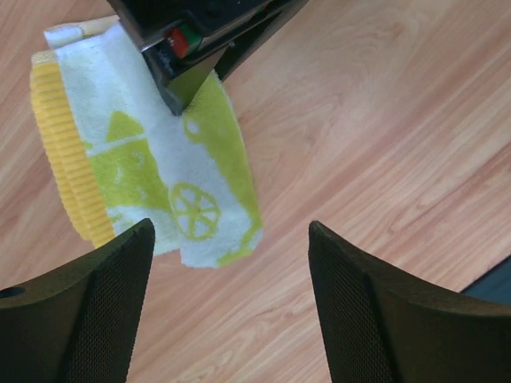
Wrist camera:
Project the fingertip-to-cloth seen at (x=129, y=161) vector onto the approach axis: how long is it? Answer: About 2.2 in.
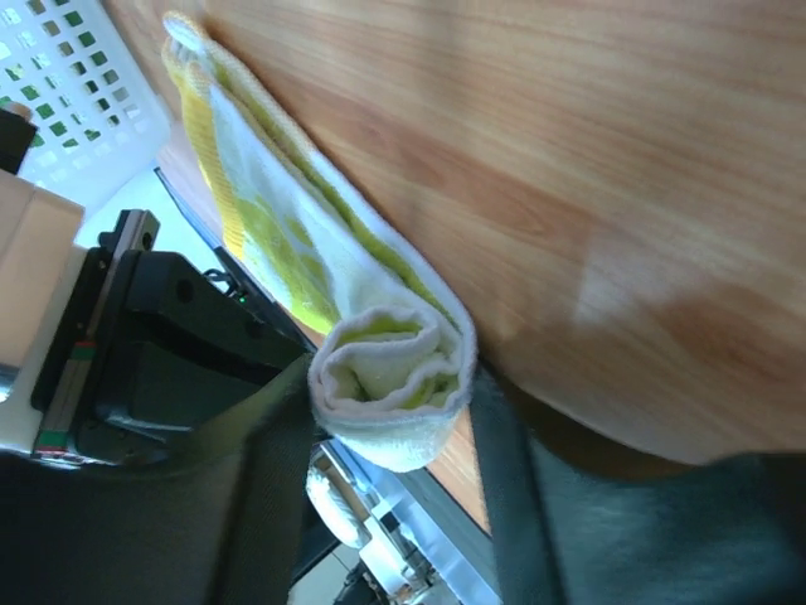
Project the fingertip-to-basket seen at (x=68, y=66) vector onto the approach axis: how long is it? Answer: About 7.4 in.
